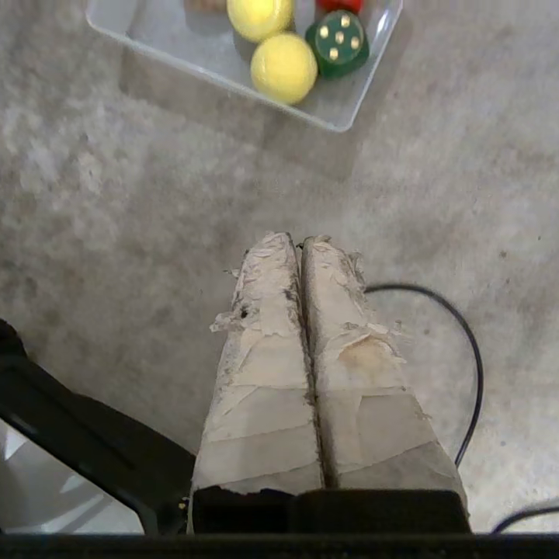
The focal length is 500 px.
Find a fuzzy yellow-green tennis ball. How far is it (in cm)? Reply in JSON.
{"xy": [285, 64], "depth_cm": 46.1}
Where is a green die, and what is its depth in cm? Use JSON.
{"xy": [336, 33], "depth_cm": 46.0}
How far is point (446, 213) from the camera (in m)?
0.528
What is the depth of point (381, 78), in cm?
51.4
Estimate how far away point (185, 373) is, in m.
0.567
